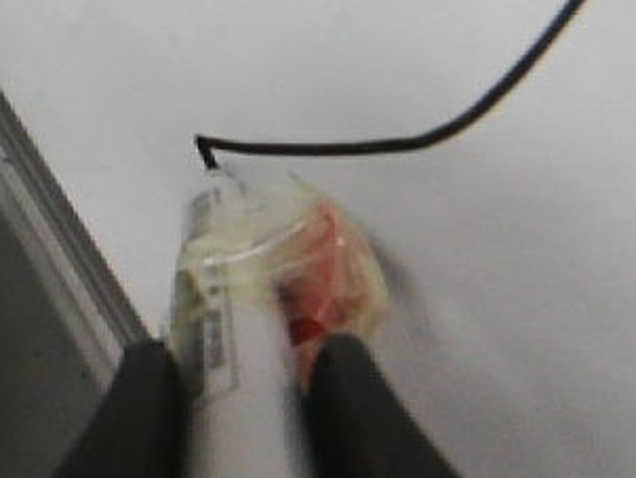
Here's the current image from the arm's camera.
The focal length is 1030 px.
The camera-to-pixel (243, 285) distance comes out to 132mm.
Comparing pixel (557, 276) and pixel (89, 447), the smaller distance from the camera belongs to pixel (89, 447).
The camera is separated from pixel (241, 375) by 108mm.
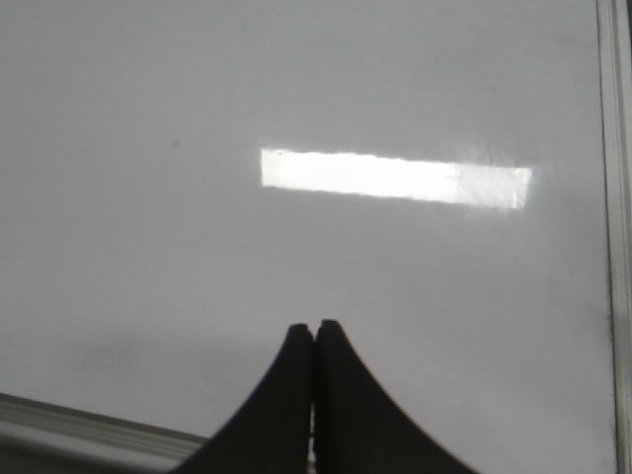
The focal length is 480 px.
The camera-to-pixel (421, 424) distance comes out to 228mm.
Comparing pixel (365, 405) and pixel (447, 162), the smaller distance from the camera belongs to pixel (365, 405).
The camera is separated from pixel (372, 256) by 260mm.
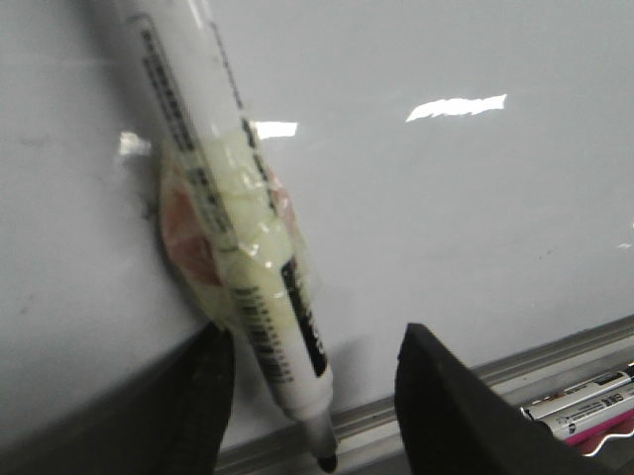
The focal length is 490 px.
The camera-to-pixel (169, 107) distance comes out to 85mm.
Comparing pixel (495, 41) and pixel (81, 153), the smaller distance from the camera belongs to pixel (81, 153).
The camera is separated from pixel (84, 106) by 96mm.
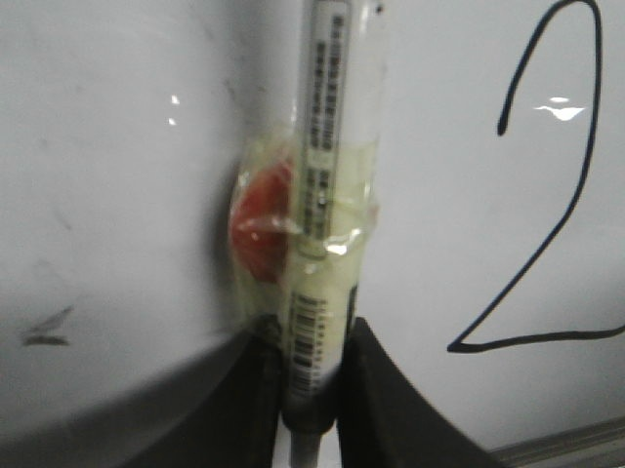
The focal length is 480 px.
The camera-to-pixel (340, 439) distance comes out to 102mm.
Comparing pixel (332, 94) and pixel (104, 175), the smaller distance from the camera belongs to pixel (332, 94).
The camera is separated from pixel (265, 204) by 78mm.
